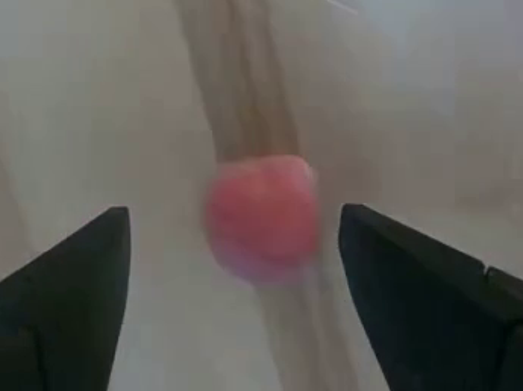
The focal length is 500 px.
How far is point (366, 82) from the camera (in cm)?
11.5
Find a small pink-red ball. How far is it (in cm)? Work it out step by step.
Position in the image: (263, 215)
Edges: (257, 157), (264, 283)
Apparent size = √((264 - 257)² + (283 - 157)²) = 126 px
Actual size ≈ 3.3 cm
Depth = focal length × actual size / apparent size = 500 × 3.3 / 126 = 13.1 cm
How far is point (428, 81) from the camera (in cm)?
11.3
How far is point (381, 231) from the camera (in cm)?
8.9
